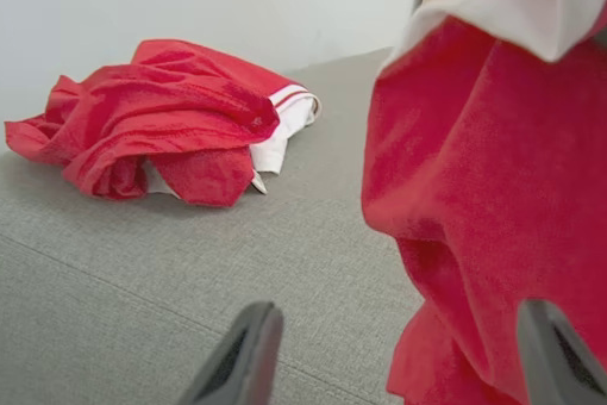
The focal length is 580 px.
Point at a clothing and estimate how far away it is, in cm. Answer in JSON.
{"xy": [164, 125], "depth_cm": 39.2}
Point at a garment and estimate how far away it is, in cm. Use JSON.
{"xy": [561, 188], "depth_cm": 15.9}
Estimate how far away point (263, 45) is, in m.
0.994
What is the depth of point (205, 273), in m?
0.392
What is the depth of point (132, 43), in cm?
73.2
